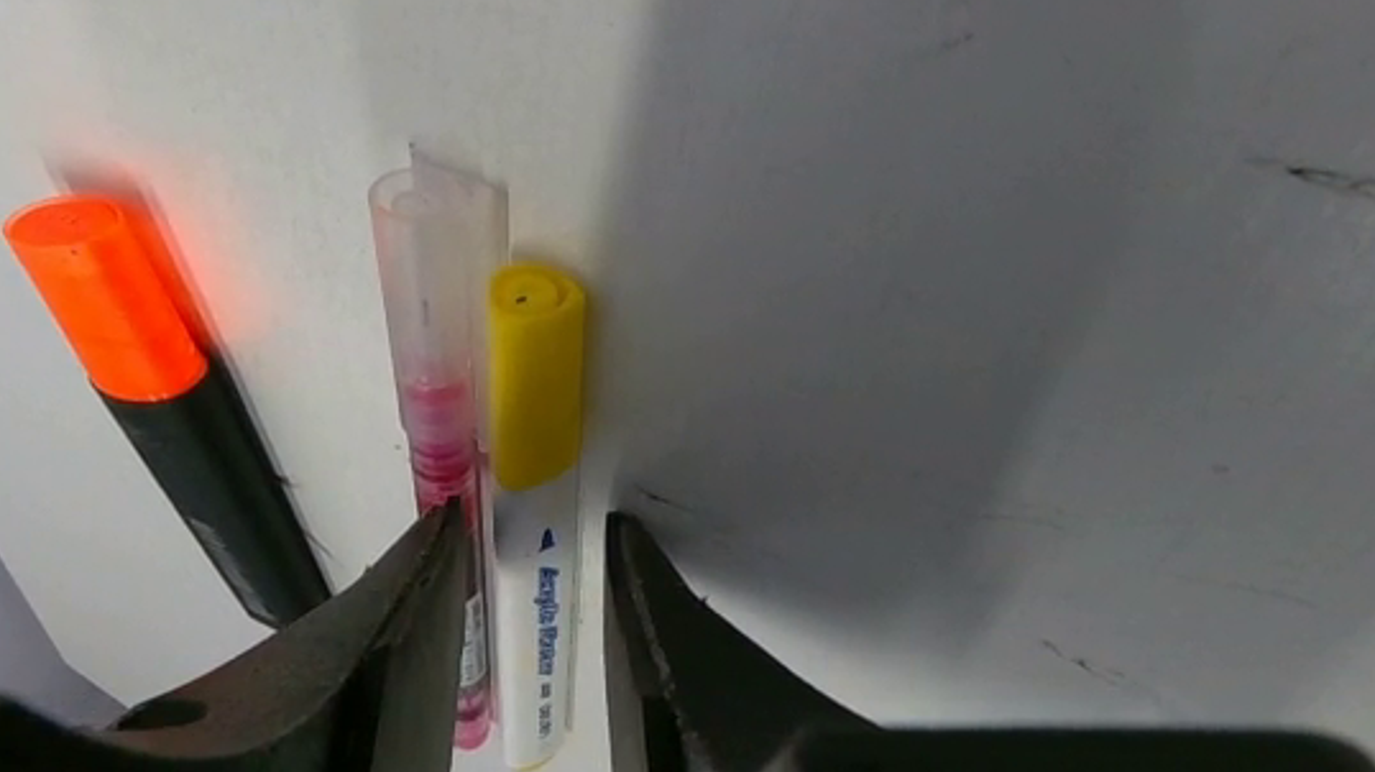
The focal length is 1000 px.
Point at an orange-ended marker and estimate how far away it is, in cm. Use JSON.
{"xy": [164, 389], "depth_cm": 17.6}
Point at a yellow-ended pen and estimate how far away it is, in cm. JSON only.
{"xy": [540, 308], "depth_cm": 11.9}
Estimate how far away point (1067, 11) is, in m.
0.077
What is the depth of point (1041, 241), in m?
0.089
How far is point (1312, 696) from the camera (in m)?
0.104
